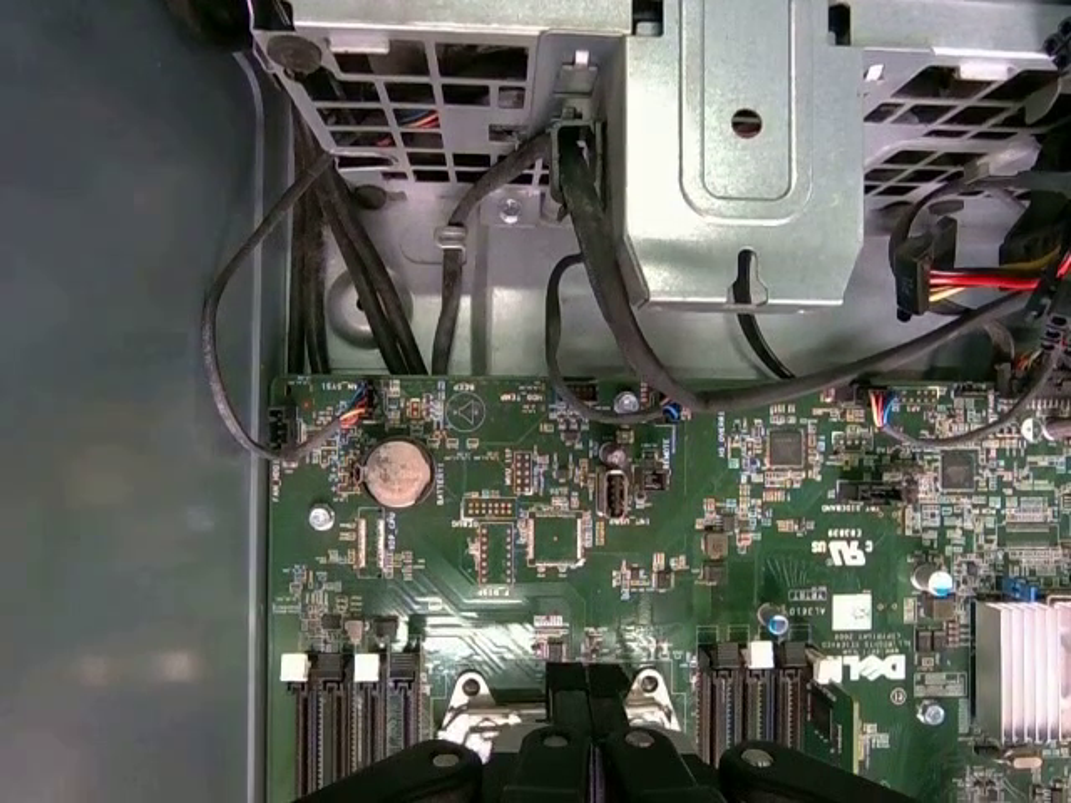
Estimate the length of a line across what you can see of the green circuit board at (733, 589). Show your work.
Real size ≈ 25.1 cm
Opposite edges: (268, 589), (1050, 589)
Size in pixels = 1050 − 268 = 782 px
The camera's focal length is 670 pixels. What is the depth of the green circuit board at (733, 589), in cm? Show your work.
Depth = focal length × real size ÷ size in pixels = 670 × 25.1 ÷ 782 = 21.5 cm
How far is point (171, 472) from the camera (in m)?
0.149
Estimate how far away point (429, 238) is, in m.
0.224
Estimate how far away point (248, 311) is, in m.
0.190
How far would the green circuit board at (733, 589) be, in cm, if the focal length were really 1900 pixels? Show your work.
Depth = focal length × real size ÷ size in pixels = 1900 × 25.1 ÷ 782 = 61.0 cm
